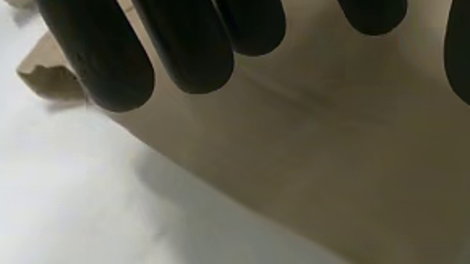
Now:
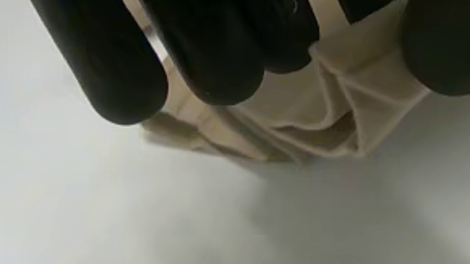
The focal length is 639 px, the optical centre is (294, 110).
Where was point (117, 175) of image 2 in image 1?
[53, 152]
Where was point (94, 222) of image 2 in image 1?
[23, 207]
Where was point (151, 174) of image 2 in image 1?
[91, 145]
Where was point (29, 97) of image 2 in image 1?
out of view
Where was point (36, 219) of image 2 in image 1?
out of view
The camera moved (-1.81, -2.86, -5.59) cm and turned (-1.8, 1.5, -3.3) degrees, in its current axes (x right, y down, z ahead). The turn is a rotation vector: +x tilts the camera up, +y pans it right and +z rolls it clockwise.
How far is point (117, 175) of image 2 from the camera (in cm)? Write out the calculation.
Same point in image 1: (53, 152)
Lens distortion: small
Corrected for the turn = (53, 152) rotated by (1.8, -1.5, 3.3) degrees = (33, 118)
Parallax in x = 33 - 117 = -84 px
Pixels from centre = 33 - 294 = -261 px
Depth = (focal length * move right - pixels from centre * move ahead) / parallax = (639 * (-1.81) - (-261) * (-5.59)) / (-84) = (-1156.59 - 1458.99) / (-84) = -2615.58 / (-84) = 31.1 cm
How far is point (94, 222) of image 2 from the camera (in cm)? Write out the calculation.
Same point in image 1: (23, 207)
Lens distortion: small
Corrected for the turn = (23, 207) rotated by (1.8, -1.5, 3.3) degrees = (0, 171)
Parallax in x = 0 - 94 = -94 px
Pixels from centre = 0 - 294 = -294 px
Depth = (focal length * move right - pixels from centre * move ahead) / parallax = (639 * (-1.81) - (-294) * (-5.59)) / (-94) = (-1156.59 - 1643.46) / (-94) = -2800.05 / (-94) = 29.8 cm
